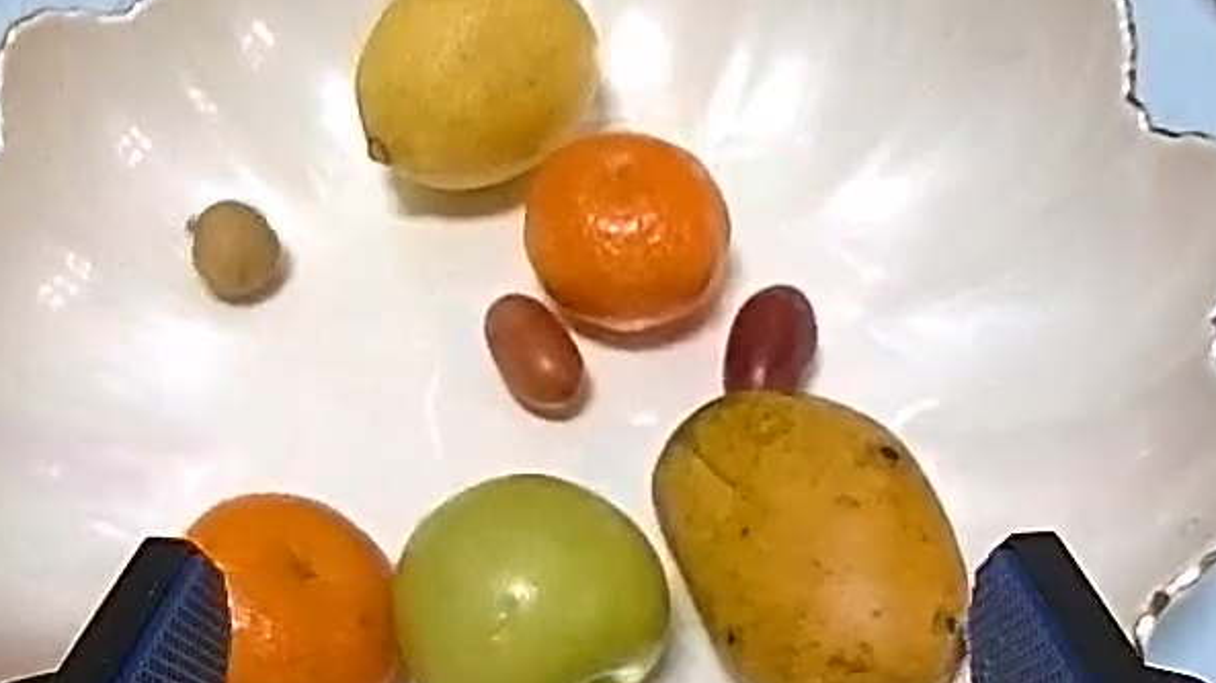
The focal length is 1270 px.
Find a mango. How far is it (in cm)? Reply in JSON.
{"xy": [811, 569], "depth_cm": 20.6}
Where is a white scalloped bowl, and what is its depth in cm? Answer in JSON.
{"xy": [1032, 117], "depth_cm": 26.9}
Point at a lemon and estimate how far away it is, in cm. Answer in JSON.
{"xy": [478, 70], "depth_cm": 28.3}
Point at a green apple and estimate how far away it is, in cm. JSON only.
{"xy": [534, 604], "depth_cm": 20.2}
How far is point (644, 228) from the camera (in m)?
0.265
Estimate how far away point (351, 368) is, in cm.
28.7
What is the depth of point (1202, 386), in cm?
20.6
